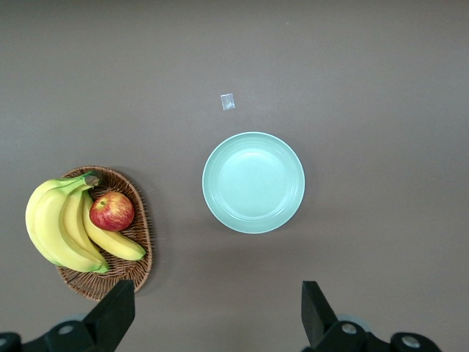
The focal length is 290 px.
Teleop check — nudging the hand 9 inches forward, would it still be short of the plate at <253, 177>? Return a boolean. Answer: true
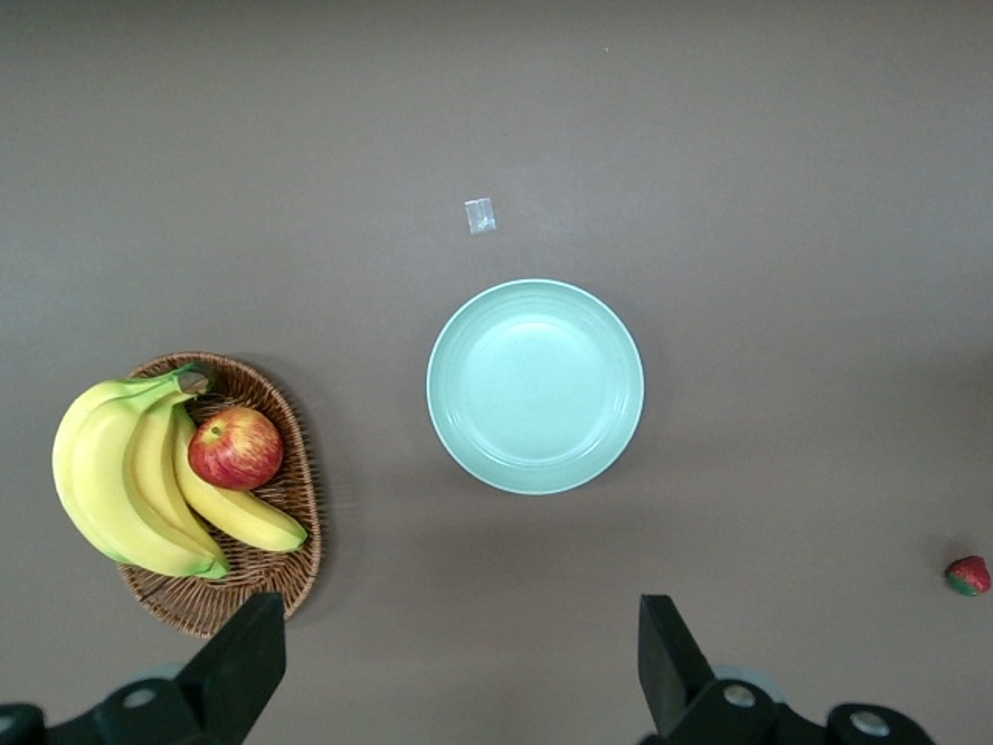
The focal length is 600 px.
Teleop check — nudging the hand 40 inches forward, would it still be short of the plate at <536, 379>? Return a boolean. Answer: false
